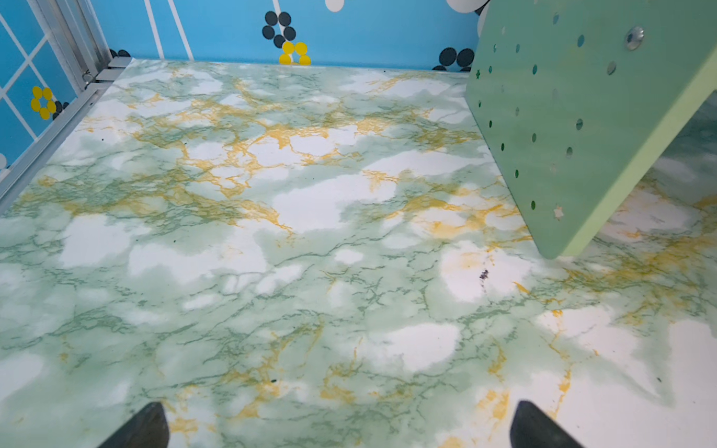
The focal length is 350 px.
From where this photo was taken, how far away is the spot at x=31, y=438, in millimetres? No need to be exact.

149

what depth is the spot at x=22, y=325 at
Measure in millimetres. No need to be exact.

178

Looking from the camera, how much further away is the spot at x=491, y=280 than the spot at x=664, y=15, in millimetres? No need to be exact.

71

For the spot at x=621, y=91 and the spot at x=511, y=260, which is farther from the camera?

spot at x=511, y=260

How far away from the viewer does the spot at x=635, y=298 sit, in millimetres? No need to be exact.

225

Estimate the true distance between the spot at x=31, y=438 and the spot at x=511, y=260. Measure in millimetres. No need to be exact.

267

